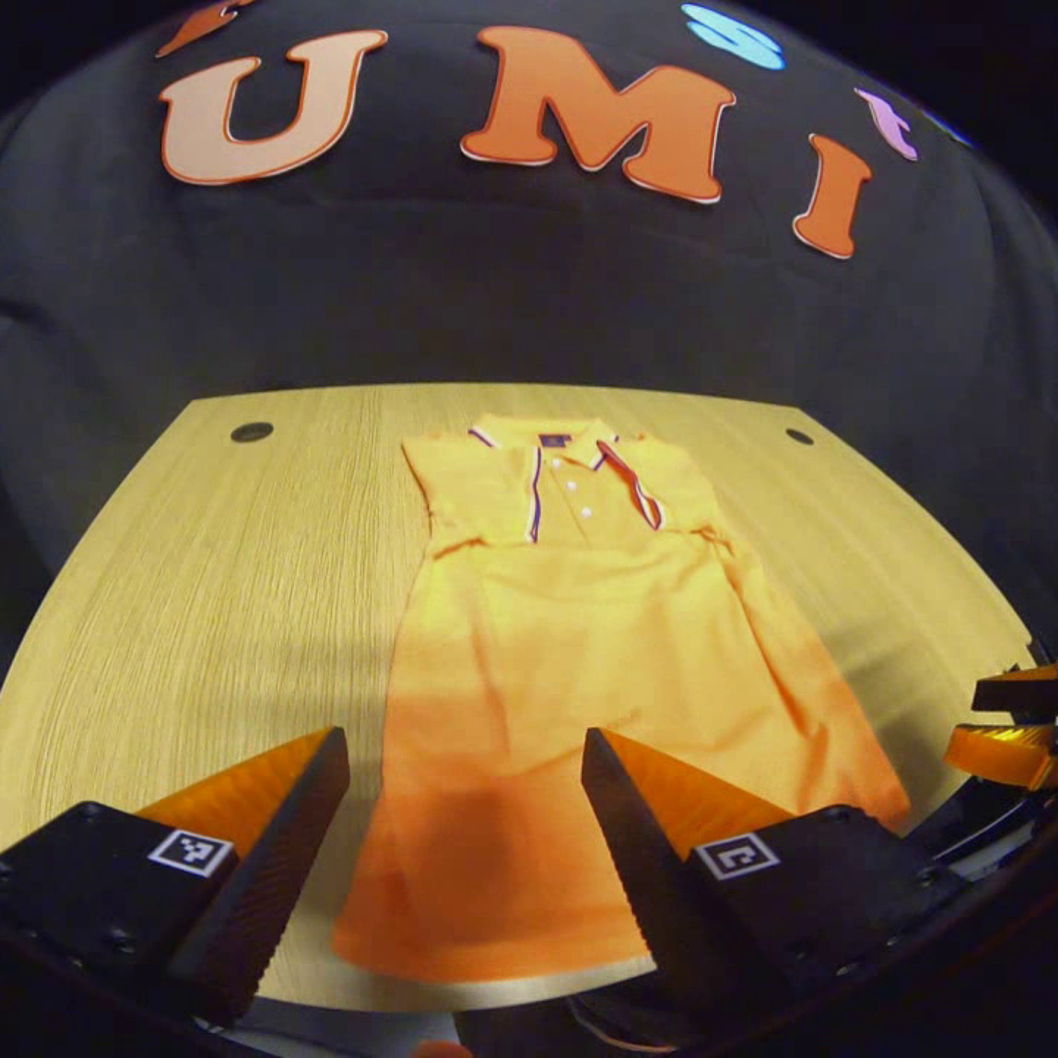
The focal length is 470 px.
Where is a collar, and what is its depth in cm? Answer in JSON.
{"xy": [507, 431], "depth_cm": 54.7}
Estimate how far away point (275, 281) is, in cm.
52.3
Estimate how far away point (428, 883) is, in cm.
17.9
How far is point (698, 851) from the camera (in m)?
0.063
